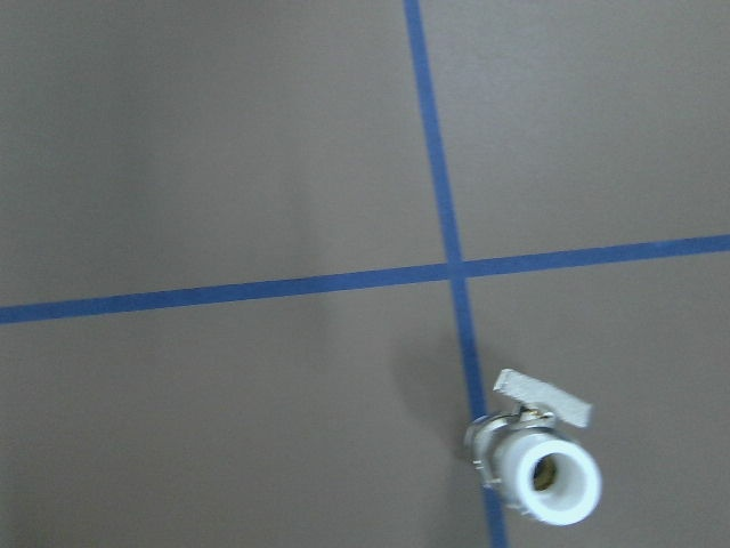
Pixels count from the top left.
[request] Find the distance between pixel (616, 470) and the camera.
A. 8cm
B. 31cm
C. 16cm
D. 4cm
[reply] B
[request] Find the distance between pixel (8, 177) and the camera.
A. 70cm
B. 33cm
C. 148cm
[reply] B
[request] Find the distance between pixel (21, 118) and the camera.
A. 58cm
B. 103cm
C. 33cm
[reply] C
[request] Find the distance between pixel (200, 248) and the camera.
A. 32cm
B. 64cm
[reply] A
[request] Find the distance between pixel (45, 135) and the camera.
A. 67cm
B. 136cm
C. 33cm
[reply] C
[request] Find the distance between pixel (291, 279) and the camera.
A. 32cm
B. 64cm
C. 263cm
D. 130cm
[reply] A
